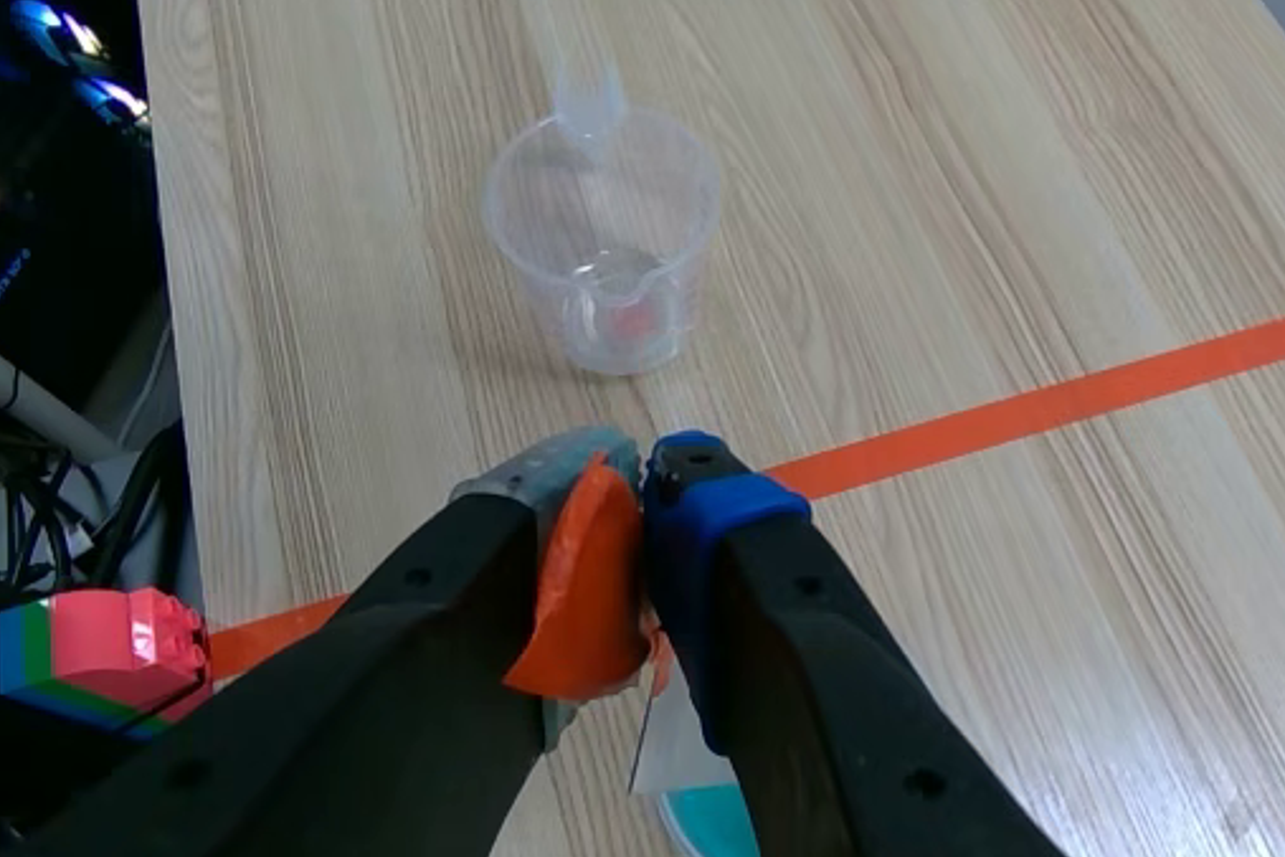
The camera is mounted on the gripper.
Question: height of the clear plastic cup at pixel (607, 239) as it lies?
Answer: 0.089 meters

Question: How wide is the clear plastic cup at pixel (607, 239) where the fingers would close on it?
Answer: 0.088 meters

